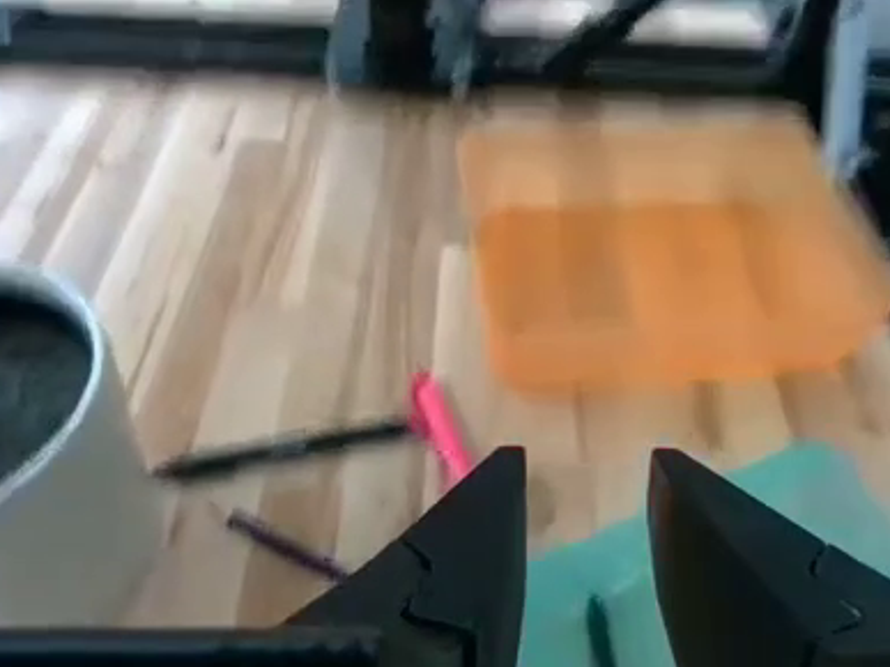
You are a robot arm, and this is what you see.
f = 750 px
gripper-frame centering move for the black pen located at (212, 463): 190 mm left; 143 mm down
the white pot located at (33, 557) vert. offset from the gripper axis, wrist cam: 117 mm down
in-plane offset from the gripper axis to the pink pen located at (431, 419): 70 mm left; 130 mm down
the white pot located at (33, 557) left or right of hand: Left
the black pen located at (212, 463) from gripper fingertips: 362 mm
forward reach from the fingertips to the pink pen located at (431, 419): 303 mm
